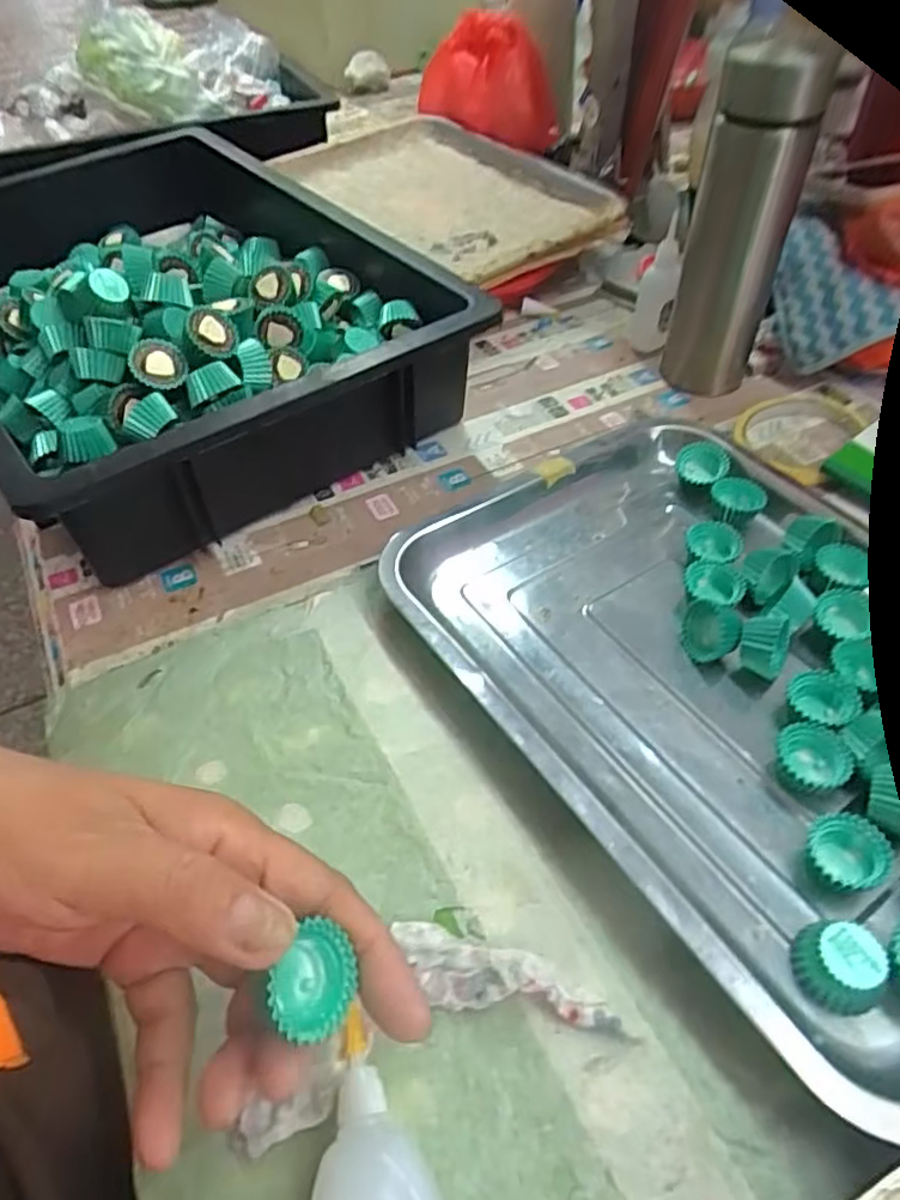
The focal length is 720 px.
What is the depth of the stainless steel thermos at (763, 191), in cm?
48.0
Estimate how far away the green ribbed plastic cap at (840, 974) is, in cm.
27.2
